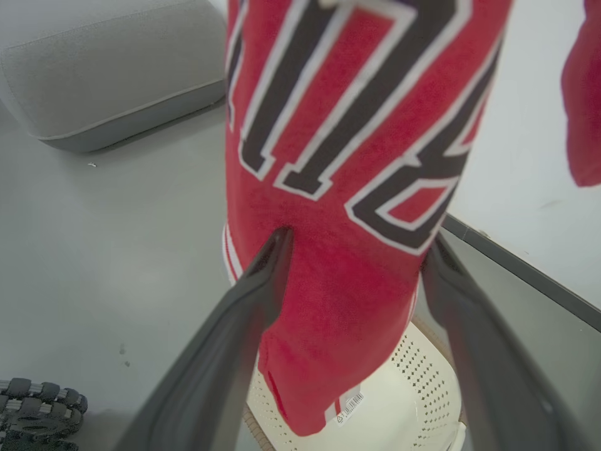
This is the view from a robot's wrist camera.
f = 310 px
The depth at the surface at (166, 93) is 33.3 inches.
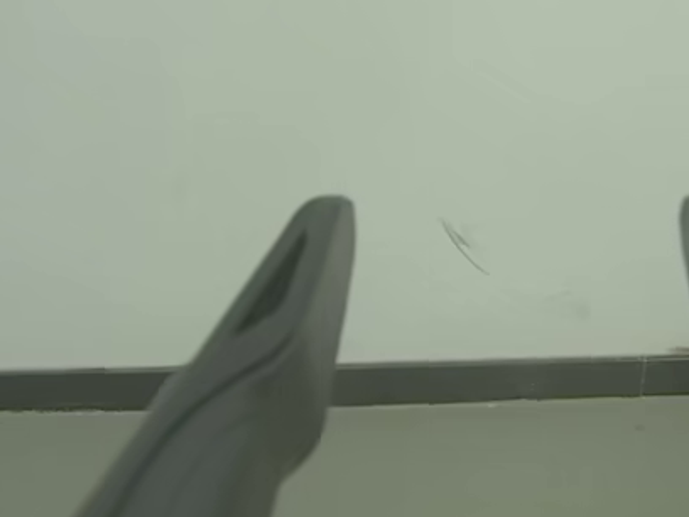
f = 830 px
The depth at the surface at (585, 429) is 26.6 inches.
